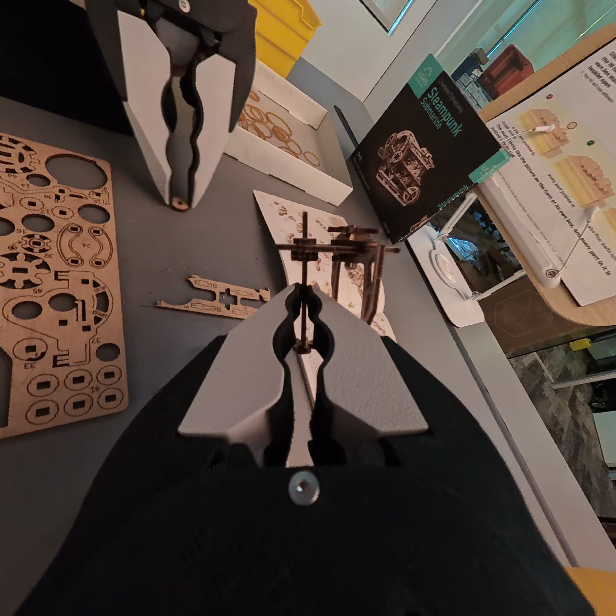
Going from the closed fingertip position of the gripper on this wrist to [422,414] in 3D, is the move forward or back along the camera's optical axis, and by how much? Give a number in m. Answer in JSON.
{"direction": "back", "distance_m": 0.085}

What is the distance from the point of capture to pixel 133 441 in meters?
0.062

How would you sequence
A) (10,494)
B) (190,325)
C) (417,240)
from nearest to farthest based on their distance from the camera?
(10,494) → (190,325) → (417,240)

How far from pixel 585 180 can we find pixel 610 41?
17.9 cm

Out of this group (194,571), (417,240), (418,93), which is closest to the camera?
(194,571)

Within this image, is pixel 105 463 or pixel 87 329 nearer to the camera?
pixel 105 463

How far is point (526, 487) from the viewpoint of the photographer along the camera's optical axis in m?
0.331

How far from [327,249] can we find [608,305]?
0.376 m

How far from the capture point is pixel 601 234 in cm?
30.4

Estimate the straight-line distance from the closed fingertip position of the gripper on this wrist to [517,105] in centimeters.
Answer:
45.2

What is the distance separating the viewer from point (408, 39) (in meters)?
2.609

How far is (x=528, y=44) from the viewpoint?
9.989ft

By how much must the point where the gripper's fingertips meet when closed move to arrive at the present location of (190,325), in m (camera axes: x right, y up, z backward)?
(-0.079, -0.025, -0.023)

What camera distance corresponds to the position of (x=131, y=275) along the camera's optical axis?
16.9cm

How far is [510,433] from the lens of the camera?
1.220ft

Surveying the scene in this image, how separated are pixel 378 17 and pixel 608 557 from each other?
3.663 meters

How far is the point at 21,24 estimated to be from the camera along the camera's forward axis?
181 millimetres

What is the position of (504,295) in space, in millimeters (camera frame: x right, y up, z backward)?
(1768, 108, -2326)

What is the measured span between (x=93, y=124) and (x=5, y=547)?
0.260 m

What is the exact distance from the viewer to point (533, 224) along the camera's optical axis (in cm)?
33.4

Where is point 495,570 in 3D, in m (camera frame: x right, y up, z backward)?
(0.029, -0.041, -0.041)

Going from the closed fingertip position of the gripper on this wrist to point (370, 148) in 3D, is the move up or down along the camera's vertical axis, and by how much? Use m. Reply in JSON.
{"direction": "up", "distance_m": 0.260}

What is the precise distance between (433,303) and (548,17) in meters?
4.708

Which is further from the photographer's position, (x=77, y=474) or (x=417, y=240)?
(x=417, y=240)

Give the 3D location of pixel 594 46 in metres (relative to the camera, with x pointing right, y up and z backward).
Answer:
(0.364, 0.332, -0.328)

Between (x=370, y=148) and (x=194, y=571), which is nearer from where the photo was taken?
(x=194, y=571)

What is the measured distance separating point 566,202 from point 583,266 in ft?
0.277
